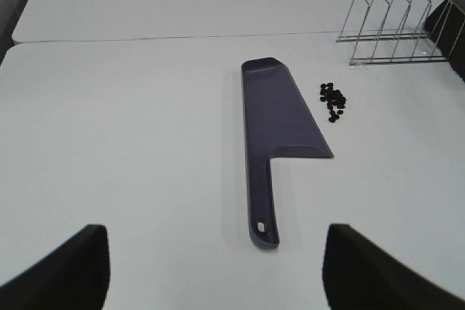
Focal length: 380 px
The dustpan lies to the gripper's right.
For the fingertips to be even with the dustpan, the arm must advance 37.5 cm.
